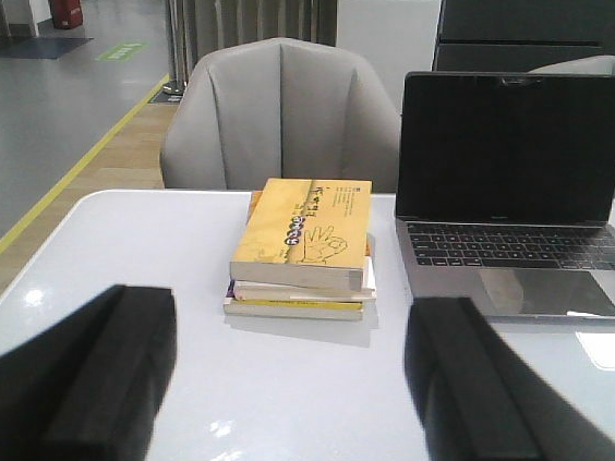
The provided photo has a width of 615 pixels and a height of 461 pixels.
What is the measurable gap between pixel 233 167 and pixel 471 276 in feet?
1.917

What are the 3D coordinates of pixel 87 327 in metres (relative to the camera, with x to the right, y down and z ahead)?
(-0.037, 0.016, 0.091)

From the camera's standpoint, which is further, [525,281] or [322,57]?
[322,57]

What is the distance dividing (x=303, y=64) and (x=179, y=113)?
0.269 meters

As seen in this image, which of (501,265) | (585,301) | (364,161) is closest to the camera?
(585,301)

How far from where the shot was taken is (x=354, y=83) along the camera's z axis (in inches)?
41.56

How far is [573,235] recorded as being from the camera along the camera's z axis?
73.9 cm

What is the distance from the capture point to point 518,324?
0.596 m

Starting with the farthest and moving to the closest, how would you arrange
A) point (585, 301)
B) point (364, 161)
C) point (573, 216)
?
point (364, 161)
point (573, 216)
point (585, 301)

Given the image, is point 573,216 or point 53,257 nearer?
point 53,257

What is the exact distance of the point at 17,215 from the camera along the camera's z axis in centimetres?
234.4

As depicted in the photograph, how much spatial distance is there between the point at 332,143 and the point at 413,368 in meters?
1.001

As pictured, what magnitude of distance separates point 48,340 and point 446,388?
0.063 m

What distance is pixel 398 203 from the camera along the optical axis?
2.514 ft

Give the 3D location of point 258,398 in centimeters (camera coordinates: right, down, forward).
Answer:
(-4.5, 15.5, 50.4)

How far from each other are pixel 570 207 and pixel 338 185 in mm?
332

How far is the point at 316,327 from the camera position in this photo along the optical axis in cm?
58.6

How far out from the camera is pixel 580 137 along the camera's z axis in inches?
28.67

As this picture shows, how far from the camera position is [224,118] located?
1.059 metres

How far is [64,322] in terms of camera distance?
0.092 metres

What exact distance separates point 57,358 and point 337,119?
1.021m

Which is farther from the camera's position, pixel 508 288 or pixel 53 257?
pixel 53 257

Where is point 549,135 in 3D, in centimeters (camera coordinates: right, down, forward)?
(32.6, -12.9, 72.7)
